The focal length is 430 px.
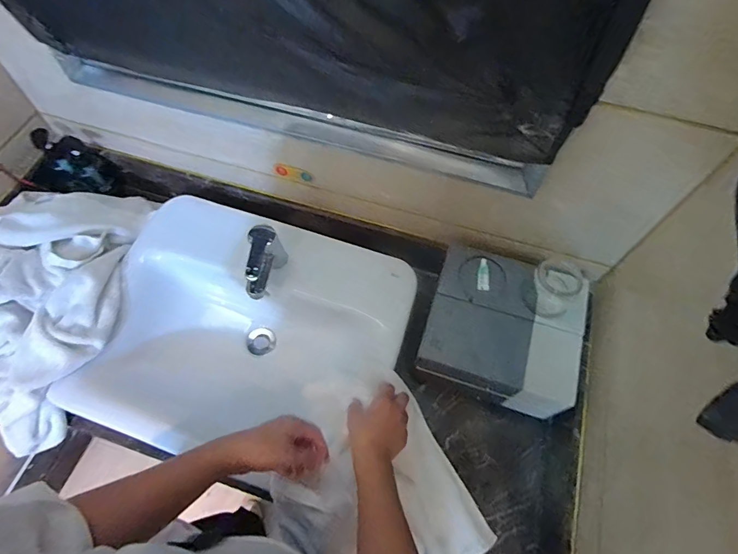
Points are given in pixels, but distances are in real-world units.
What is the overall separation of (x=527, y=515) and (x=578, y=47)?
2.274 feet

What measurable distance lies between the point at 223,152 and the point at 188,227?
17.2 cm

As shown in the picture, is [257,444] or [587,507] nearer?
[257,444]

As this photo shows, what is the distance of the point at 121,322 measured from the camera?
2.521ft

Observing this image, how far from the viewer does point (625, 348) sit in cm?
66.2

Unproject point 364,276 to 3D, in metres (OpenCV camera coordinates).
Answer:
(-0.008, -0.002, 0.829)

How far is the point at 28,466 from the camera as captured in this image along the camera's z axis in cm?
120.4

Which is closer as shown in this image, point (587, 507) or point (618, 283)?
point (587, 507)

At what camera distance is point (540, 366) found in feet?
2.393

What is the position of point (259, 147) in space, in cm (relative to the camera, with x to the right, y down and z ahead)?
(-19.4, -23.0, 77.0)

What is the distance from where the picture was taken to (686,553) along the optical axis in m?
0.418

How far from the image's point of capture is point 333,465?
63.2 centimetres

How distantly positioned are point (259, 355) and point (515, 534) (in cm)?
55.2

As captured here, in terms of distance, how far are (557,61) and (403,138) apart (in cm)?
23.7

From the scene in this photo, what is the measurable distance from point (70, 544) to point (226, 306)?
54.7 centimetres

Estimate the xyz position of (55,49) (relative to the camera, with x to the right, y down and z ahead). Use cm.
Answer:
(-48.3, -35.1, 66.8)

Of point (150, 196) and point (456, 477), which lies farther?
point (150, 196)

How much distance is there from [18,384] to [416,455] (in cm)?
64.3

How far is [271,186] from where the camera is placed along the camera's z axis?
2.814 feet

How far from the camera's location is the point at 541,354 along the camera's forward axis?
73.3 cm

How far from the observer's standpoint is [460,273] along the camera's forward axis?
2.511 feet

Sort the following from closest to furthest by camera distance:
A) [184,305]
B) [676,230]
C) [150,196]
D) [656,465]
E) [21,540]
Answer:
[21,540] < [656,465] < [676,230] < [184,305] < [150,196]

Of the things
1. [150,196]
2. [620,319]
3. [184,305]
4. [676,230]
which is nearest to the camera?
[676,230]
